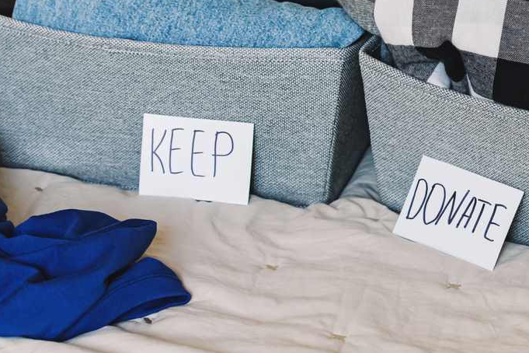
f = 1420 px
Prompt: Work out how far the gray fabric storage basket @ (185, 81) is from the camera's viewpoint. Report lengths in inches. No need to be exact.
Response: about 53in

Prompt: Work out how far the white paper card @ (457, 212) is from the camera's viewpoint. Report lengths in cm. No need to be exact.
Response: about 129cm

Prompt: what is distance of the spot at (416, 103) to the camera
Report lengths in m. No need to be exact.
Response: about 1.29m

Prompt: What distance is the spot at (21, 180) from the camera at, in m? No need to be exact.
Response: about 1.40m

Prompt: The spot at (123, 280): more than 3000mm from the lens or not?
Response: no

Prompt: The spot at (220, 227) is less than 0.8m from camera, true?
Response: no

